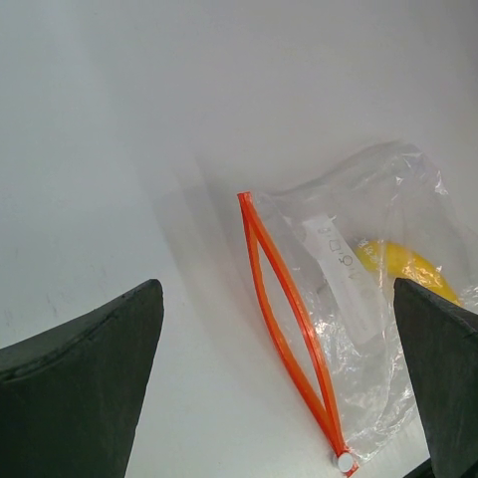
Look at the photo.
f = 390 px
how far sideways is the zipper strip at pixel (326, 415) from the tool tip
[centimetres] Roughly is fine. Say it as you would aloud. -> Right: four centimetres.
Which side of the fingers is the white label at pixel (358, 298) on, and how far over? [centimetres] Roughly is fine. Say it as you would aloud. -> Right: seven centimetres.
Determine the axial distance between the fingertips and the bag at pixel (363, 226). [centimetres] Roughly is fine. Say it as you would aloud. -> Twenty centimetres.
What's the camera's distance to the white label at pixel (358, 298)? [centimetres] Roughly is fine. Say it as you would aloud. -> Thirty-four centimetres.
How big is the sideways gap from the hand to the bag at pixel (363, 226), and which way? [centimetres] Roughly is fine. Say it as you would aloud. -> Right: nine centimetres.
